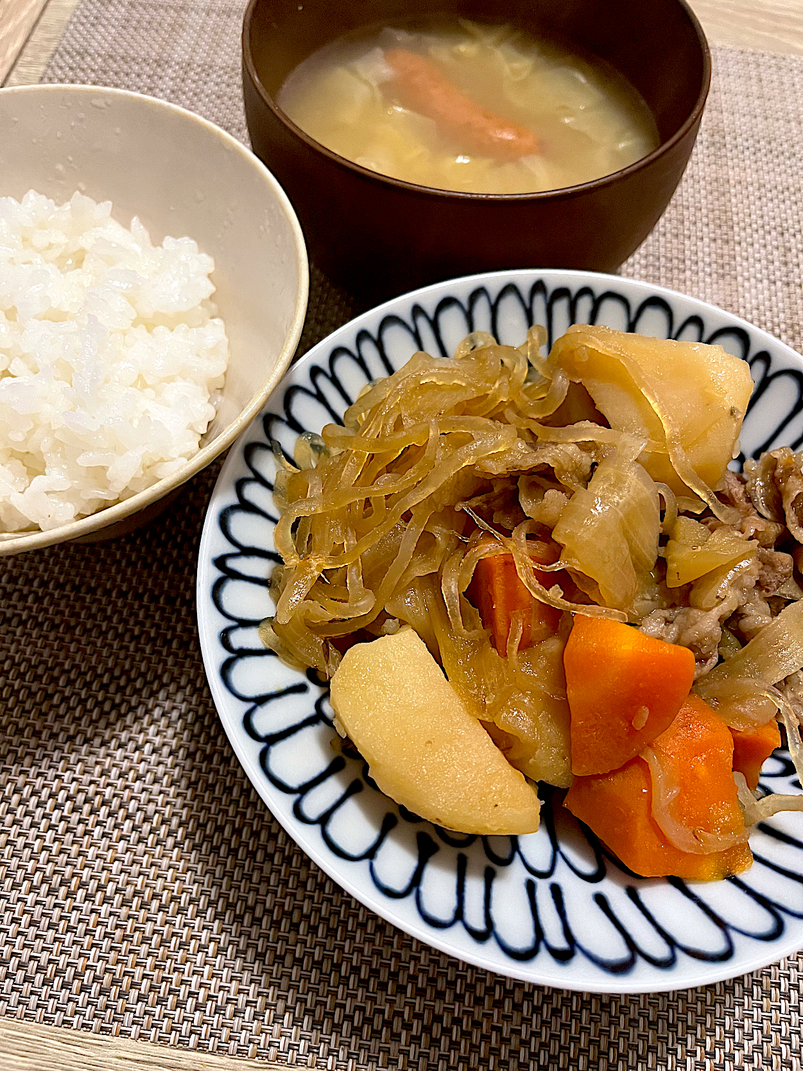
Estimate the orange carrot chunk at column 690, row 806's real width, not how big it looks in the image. 1.5 inches.
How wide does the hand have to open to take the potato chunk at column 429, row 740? 1.2 inches.
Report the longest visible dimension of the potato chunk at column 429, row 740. 2.5 inches.
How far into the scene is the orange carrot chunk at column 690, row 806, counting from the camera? 11.6 inches.
